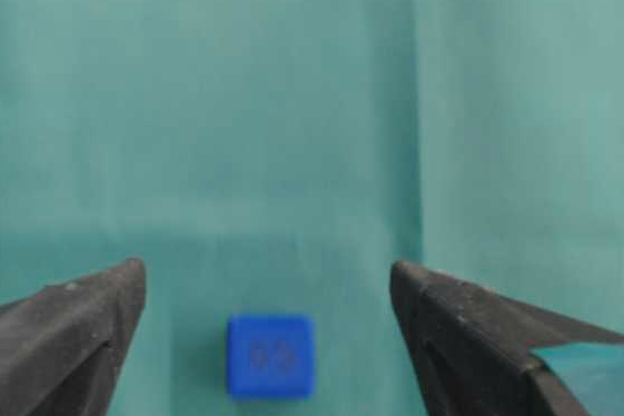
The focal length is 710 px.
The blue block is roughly 40 mm across.
